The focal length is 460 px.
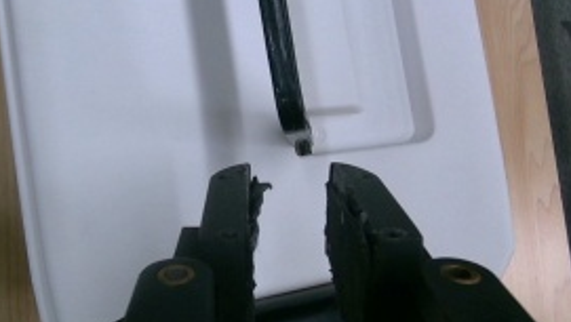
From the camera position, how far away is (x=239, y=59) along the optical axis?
15.6 cm

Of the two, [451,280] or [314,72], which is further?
[314,72]

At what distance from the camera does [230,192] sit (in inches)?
3.66

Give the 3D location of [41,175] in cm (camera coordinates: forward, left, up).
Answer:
(12.8, 7.1, -0.4)

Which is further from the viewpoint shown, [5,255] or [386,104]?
[5,255]

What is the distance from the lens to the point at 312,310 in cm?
13.9

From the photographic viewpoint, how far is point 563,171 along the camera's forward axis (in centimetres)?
129.1

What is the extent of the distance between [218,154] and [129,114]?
0.030 meters

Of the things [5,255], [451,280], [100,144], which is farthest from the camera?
[5,255]

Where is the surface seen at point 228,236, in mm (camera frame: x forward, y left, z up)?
(77, 10, -13)

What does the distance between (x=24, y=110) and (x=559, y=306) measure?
42.0 centimetres

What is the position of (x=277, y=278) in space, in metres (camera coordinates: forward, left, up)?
(0.148, 0.003, -0.039)

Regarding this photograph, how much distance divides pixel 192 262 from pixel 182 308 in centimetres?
1.1

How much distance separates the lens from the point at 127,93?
5.55 inches

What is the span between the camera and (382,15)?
186 mm

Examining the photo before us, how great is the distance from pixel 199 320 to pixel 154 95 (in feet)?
0.328

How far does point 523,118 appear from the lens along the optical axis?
0.398 m

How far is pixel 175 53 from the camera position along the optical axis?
149 millimetres

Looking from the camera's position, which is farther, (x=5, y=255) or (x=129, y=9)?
(x=5, y=255)

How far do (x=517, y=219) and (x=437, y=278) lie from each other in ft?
1.163

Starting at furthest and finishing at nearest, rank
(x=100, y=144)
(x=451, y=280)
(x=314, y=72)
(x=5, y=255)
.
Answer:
(x=5, y=255) → (x=314, y=72) → (x=100, y=144) → (x=451, y=280)

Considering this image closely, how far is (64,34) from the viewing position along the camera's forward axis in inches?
5.37
